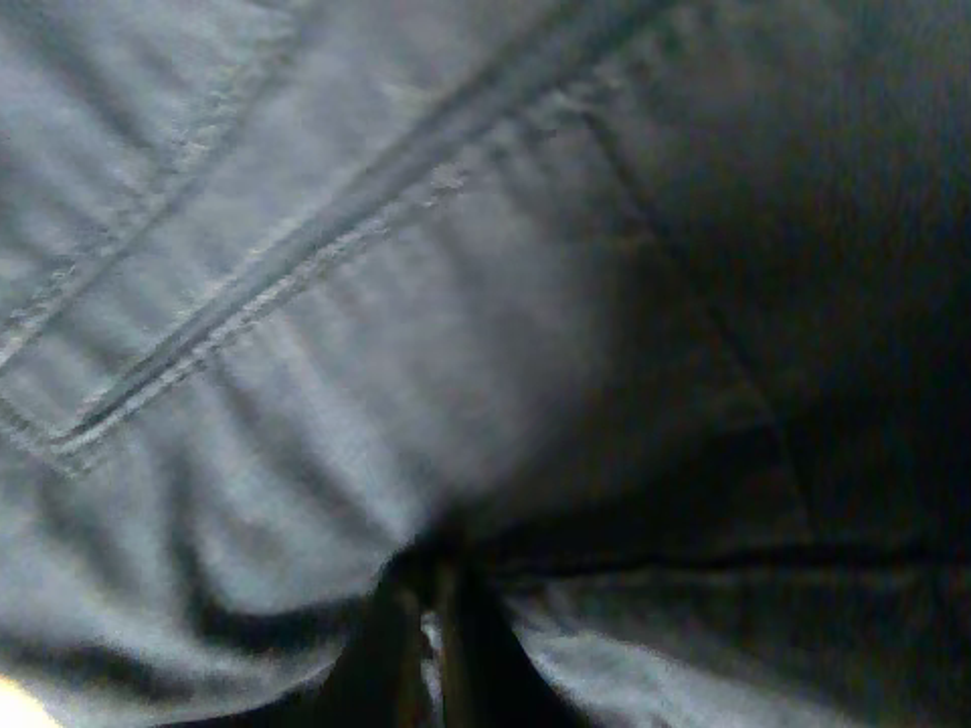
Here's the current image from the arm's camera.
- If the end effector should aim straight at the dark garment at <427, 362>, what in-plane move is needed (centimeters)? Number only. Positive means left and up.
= (-0.1, 3.0)
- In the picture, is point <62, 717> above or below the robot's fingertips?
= below
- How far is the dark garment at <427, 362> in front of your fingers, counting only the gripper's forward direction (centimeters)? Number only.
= 1.8
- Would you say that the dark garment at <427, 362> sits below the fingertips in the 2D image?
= no
